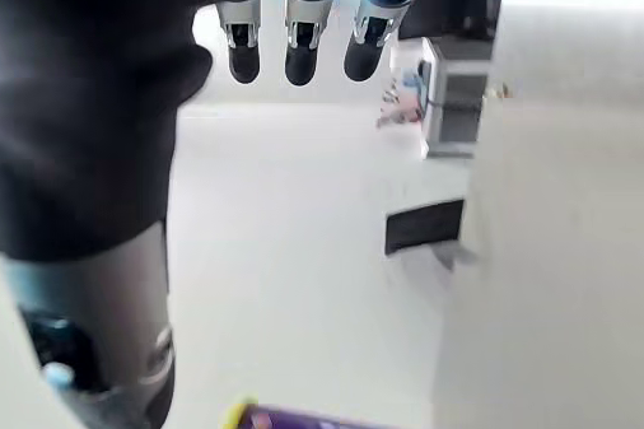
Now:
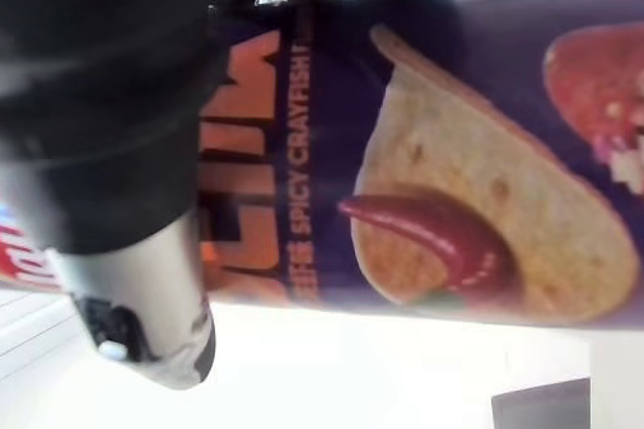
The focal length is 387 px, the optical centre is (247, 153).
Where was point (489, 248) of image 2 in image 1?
out of view
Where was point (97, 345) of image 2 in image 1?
on the gripper
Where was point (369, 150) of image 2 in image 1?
out of view
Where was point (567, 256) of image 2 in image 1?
out of view
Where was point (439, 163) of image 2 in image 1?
out of view
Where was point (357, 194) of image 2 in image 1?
out of view
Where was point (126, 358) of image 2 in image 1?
on the gripper
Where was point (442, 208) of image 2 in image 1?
out of view
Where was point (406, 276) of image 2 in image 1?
out of view
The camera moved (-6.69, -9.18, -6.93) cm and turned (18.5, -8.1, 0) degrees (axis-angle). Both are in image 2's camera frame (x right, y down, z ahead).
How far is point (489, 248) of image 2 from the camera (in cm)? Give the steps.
Same point in image 1: out of view, so can't triangulate
Depth by eye ~ 7.2 cm
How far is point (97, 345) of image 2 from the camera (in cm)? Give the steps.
Same point in image 1: it moves with the camera, so can't triangulate
Depth by eye ~ 7.7 cm
